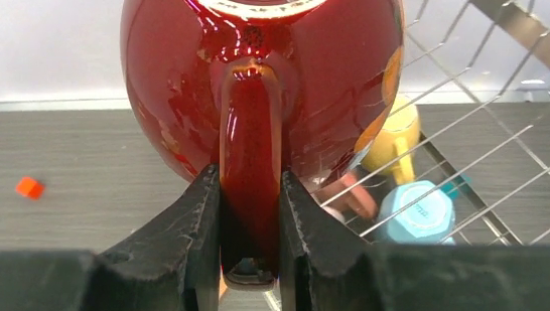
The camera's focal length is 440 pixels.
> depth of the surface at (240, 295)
Approx. 599 millimetres
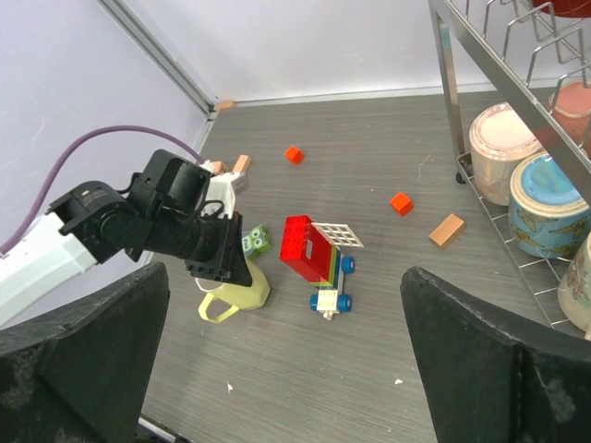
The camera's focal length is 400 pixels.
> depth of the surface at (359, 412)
Approx. 556 millimetres
